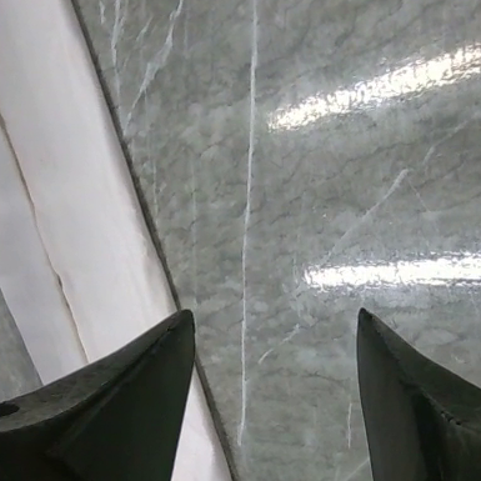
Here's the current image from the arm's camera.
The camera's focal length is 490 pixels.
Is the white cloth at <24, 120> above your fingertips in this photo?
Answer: Yes.
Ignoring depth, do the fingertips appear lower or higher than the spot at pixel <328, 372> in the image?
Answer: Higher.
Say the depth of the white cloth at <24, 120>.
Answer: Approximately 36.7cm.
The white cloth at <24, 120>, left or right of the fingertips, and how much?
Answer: 19.8cm to the left.
